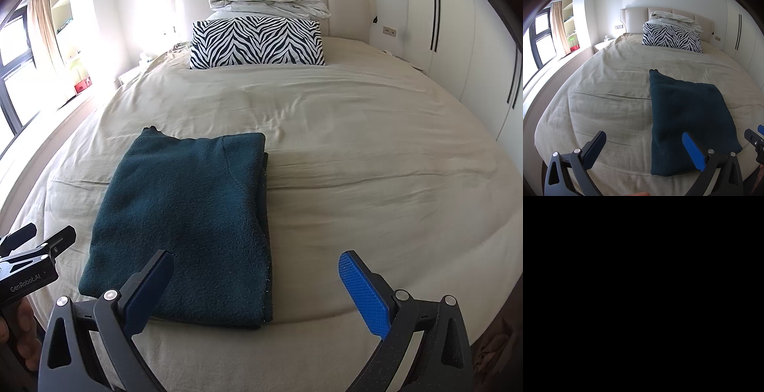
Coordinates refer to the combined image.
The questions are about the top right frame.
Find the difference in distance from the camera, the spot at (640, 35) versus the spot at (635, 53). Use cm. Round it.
65 cm

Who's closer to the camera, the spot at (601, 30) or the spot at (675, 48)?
the spot at (675, 48)

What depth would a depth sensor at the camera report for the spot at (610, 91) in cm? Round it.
29 cm

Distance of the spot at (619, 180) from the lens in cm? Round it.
13 cm

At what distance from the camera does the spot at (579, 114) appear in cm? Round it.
24 cm

